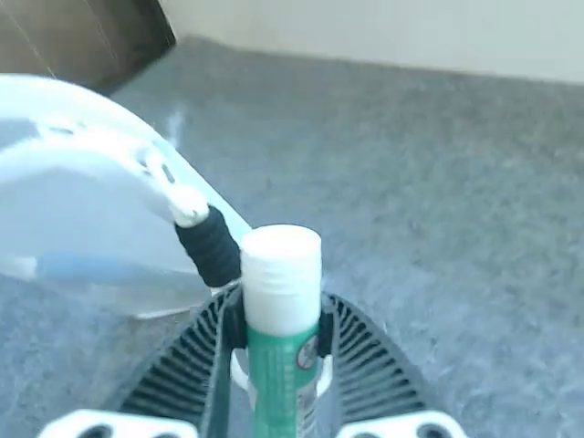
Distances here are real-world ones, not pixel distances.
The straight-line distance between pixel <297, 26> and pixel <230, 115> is 5.8 in.
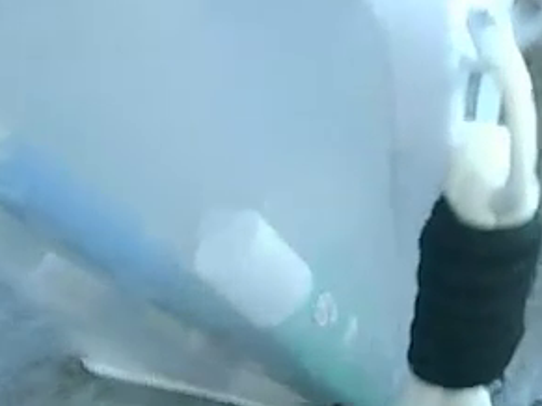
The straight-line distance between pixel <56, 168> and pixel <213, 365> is 3.2 in.
